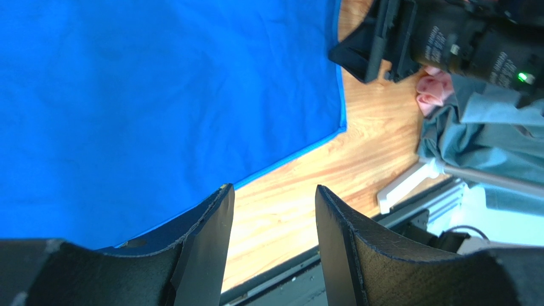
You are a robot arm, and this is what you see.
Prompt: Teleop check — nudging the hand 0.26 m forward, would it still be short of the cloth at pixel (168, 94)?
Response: No

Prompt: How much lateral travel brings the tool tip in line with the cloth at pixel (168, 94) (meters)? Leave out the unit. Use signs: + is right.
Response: -0.105

